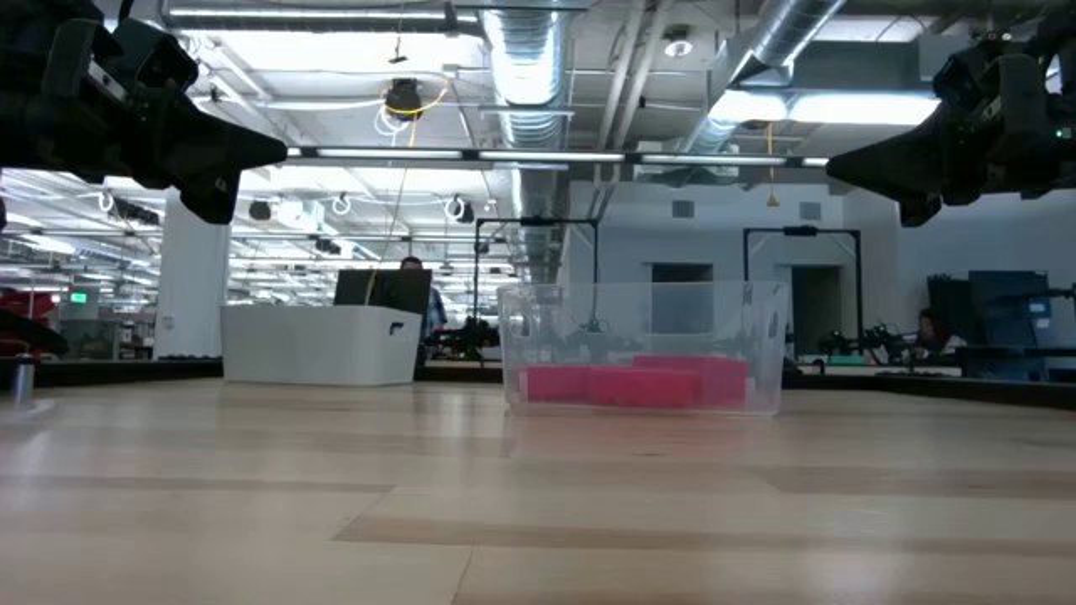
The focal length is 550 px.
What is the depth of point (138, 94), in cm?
36.4
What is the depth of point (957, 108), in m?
0.427
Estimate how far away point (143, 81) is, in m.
0.392
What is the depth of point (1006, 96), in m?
0.323
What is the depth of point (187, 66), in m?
0.423
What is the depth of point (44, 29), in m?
0.381
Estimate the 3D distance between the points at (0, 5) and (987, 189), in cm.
69.4
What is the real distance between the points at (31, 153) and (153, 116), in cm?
9.4
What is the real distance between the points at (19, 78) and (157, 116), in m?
0.128
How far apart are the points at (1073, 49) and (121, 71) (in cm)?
66.5
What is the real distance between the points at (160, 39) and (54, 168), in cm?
11.7
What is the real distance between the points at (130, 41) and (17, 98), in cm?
8.0
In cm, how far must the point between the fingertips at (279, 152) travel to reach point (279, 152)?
0.2
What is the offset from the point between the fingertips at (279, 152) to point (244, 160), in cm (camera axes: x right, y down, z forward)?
-2.0, 0.9, -1.0
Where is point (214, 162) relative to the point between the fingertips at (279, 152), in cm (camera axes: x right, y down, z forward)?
-3.6, 1.2, -2.0
